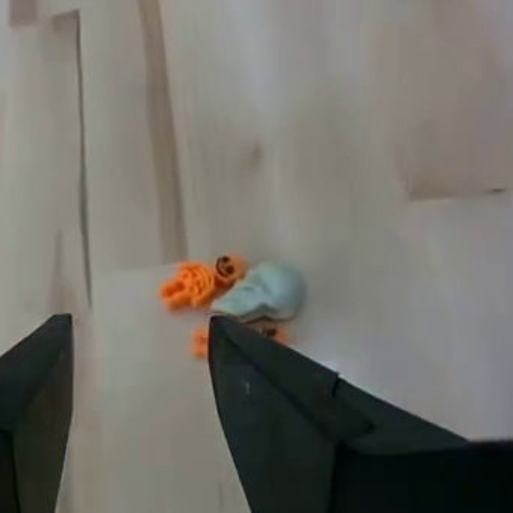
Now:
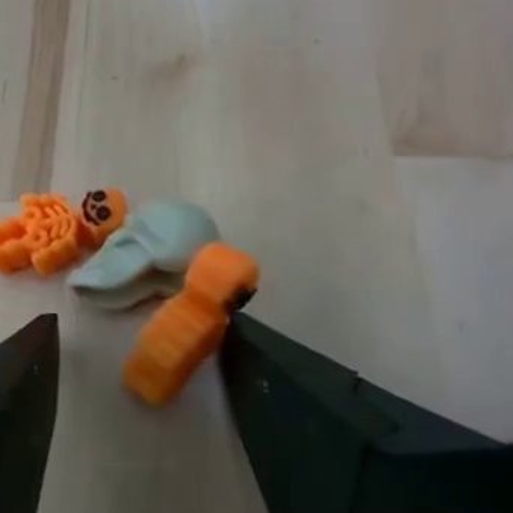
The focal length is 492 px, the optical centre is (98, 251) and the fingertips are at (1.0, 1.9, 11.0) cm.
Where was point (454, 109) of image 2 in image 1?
[447, 165]
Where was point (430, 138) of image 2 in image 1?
[433, 184]
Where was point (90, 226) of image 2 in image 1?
[222, 278]
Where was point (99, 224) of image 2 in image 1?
[227, 276]
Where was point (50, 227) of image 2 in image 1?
[199, 282]
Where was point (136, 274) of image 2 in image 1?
[254, 308]
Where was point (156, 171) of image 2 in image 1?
[254, 233]
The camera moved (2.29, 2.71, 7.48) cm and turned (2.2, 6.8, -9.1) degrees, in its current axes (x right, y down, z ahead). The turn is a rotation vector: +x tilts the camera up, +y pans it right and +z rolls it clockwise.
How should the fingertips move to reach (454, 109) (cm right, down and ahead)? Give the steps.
In image 1: (447, 165)
Lens distortion: small
With the camera's turn undone = (447, 165) rotated by (-2.2, -6.8, 9.1) degrees = (372, 237)
Disparity in y = 237 - 109 = 128 px
Pixels from centre = 237 - 251 = -14 px
Depth = (focal length * move down - pixels from centre * move ahead) / disparity = (492 * 2.71 - (-14) * 7.48) / 128 = (1333.32 - (-104.72)) / 128 = 1438.04 / 128 = 11.2 cm
Right of the camera = (x - centre x) * depth / focal length = (454 - 98) * 11.2 / 492 = 8.1 cm
Down from the camera = (y - centre y) * depth / focal length = (109 - 251) * 11.2 / 492 = -3.2 cm
Offset = (right, down, depth) - fingertips = (8.1, -3.2, 11.2) - (1.0, 1.9, 11.0) = (7.1, -5.1, 0.2) cm
Would closing now pinch that exact spot? no
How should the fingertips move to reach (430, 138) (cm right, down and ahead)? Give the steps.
In image 1: (433, 184)
Lens distortion: small
With the camera's turn undone = (433, 184) rotated by (-2.2, -6.8, 9.1) degrees = (357, 253)
Disparity in y = 253 - 138 = 115 px
Pixels from centre = 253 - 251 = 2 px
Depth = (focal length * move down - pixels from centre * move ahead) / disparity = (492 * 2.71 - 2 * 7.48) / 115 = (1333.32 - 14.96) / 115 = 1318.36 / 115 = 11.5 cm
Right of the camera ~ 7.9 cm
Down from the camera ~ -2.7 cm
Offset = (right, down, depth) - fingertips = (7.9, -2.7, 11.5) - (1.0, 1.9, 11.0) = (6.9, -4.6, 0.5) cm
Would closing now pinch that exact spot? no
